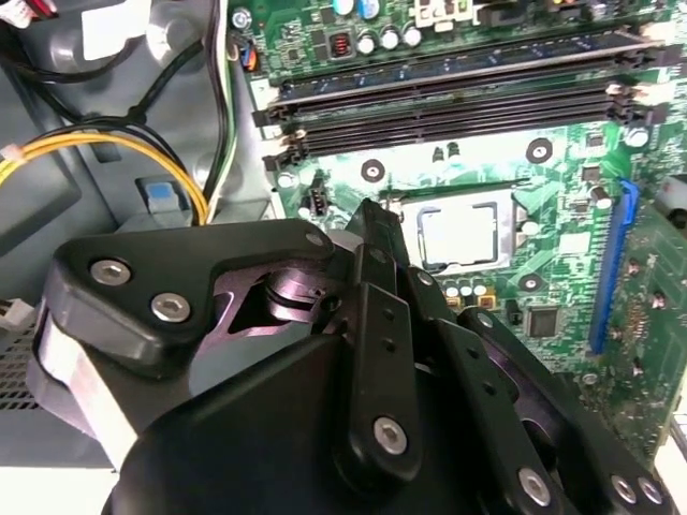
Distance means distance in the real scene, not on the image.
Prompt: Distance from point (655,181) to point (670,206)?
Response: Just about 3.2 cm.

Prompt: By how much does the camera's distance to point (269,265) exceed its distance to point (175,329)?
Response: Around 3.2 cm, I think.

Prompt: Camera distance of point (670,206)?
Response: Point (670,206) sits about 16.3 cm away.

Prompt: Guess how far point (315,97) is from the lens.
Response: Approximately 16.2 cm.

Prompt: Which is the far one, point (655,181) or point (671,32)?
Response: Point (655,181) is more distant.

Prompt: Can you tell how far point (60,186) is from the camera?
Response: Maybe 21.6 cm.

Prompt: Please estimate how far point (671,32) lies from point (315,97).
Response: Looks like 12.1 cm.

